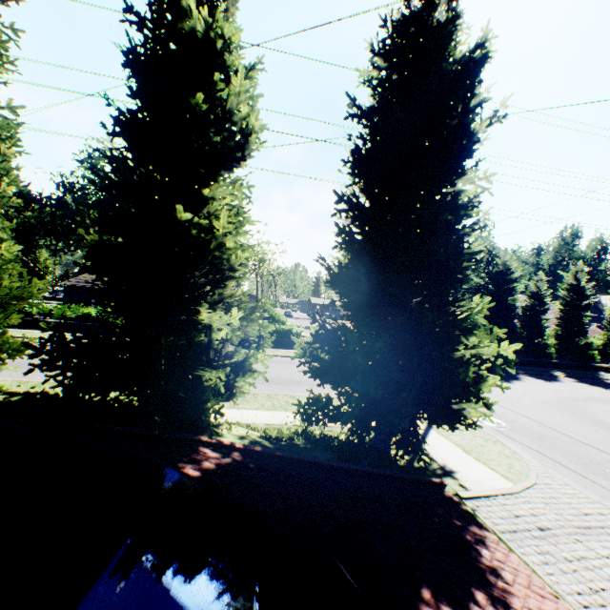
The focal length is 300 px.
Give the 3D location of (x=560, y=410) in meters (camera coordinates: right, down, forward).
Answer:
(12.28, 5.05, 14.63)

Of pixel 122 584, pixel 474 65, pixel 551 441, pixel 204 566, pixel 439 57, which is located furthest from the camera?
pixel 551 441

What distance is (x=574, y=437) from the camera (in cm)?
1109

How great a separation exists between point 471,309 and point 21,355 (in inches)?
423

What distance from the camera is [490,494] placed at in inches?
266

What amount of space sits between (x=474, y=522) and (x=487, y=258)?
33600 mm

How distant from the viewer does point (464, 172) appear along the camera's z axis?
24.6ft

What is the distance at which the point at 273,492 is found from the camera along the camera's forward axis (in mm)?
5148

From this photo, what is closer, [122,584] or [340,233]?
[122,584]

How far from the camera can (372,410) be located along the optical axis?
22.5 feet

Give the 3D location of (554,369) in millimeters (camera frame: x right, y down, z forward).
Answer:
(23430, 6048, 28672)

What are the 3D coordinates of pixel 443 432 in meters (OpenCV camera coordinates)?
(4.59, 4.21, 10.09)

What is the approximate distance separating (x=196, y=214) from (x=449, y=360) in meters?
6.58

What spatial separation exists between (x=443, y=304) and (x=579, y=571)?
4982mm

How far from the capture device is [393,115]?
21.6 feet

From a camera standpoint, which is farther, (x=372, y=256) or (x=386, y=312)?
(x=386, y=312)

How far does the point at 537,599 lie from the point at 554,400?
52.2ft

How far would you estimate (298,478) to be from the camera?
575cm

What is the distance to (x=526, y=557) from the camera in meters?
5.14

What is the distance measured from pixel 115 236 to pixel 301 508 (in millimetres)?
6634

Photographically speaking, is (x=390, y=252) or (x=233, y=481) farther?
(x=390, y=252)

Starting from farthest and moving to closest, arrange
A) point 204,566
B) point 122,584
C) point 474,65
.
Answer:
point 474,65 → point 204,566 → point 122,584

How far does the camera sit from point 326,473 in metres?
6.23
